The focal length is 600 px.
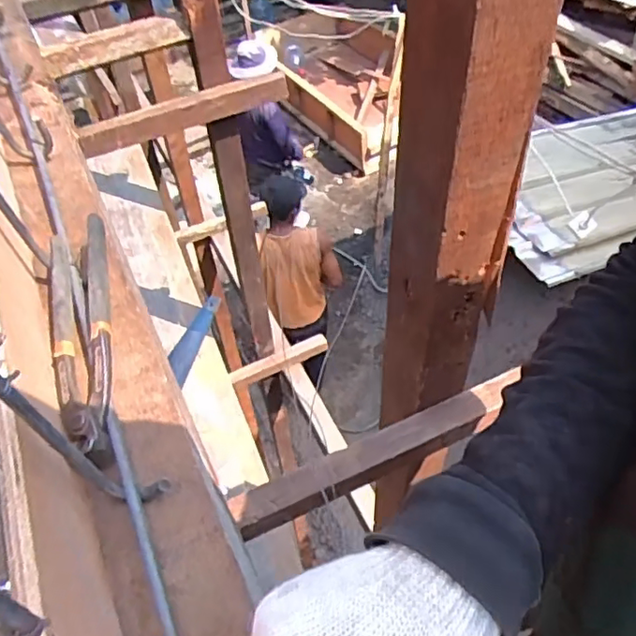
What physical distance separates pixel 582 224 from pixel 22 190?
227.3 centimetres

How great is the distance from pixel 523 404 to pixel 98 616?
252 mm

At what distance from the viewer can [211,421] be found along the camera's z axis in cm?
137.1

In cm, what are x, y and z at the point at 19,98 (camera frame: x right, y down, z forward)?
(-36.4, -26.7, 73.4)

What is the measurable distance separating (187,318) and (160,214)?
455 millimetres

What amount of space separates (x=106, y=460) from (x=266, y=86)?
2.465 feet

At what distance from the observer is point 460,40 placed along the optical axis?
0.300m

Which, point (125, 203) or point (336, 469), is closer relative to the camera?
point (336, 469)

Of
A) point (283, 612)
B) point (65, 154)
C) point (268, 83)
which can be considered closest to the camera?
point (283, 612)

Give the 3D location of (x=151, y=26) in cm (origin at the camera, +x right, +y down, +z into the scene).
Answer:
(-24.8, -43.3, 89.3)

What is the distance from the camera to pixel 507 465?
258 millimetres

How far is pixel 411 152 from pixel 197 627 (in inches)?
12.77

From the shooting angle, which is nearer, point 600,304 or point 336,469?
point 600,304

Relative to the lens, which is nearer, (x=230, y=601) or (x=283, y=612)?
(x=283, y=612)

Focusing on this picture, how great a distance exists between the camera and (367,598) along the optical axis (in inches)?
8.75

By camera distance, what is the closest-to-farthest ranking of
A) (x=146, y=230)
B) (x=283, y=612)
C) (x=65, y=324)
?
(x=283, y=612)
(x=65, y=324)
(x=146, y=230)

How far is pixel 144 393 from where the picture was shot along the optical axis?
458 mm

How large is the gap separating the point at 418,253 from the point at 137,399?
24.0cm

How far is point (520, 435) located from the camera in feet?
0.884

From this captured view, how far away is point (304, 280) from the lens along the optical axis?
2.728m

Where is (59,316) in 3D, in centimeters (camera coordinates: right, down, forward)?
(-20.0, -0.1, 46.5)

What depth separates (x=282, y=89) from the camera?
101.0cm

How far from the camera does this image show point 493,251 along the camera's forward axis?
429 mm
